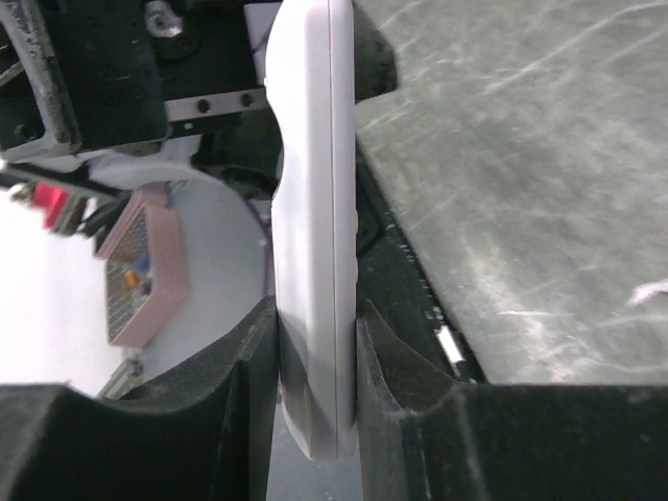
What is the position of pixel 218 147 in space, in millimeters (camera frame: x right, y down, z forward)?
(-95, -85, 372)

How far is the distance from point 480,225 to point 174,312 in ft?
1.620

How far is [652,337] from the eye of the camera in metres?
0.255

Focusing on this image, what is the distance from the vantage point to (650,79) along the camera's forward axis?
0.924 feet

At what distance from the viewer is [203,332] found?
608mm

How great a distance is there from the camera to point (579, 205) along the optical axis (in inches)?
11.72

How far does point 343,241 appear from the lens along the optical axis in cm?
11.5

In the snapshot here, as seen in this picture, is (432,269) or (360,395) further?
(432,269)

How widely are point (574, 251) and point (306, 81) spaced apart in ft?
0.831

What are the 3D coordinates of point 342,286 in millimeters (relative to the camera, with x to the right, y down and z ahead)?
(2, 9, 118)

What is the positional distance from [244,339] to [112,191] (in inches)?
20.48

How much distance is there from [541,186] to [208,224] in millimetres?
469

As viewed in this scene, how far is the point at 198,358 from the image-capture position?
94 mm

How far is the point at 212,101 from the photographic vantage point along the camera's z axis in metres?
0.200

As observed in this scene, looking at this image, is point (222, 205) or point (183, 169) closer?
point (183, 169)

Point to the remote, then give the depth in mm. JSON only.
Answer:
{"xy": [311, 188], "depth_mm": 111}

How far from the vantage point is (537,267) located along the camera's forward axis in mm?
310

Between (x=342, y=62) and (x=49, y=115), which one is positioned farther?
(x=49, y=115)
